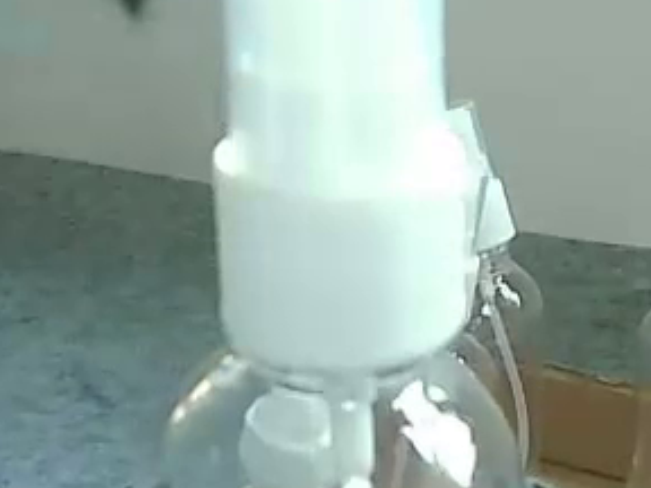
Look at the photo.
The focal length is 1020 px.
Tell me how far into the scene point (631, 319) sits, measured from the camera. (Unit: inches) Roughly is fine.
17

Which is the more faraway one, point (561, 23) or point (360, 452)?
point (561, 23)

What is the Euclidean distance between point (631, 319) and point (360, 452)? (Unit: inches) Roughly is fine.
14

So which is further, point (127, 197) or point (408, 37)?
point (127, 197)

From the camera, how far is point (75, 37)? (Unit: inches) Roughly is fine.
23

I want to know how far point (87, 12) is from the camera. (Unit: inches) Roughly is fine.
23

